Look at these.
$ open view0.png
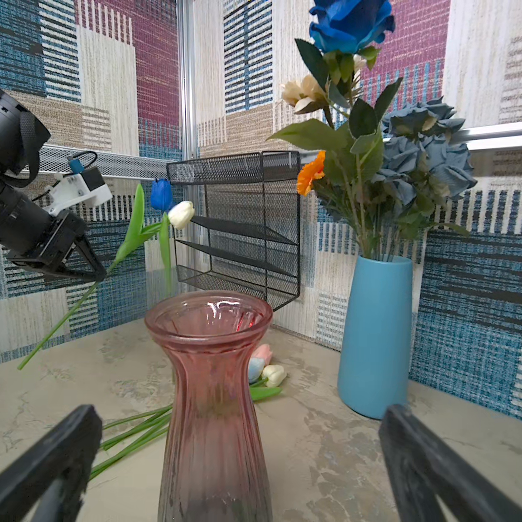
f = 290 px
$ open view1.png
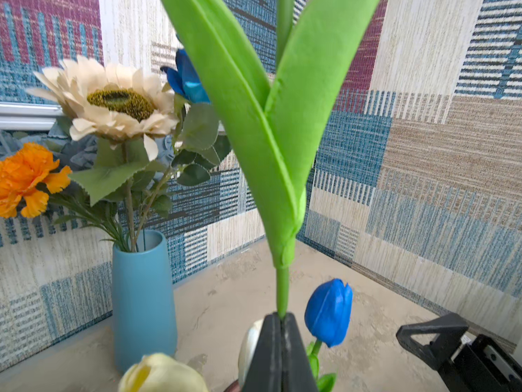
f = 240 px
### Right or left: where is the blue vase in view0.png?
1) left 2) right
2) right

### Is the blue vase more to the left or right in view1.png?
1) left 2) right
1) left

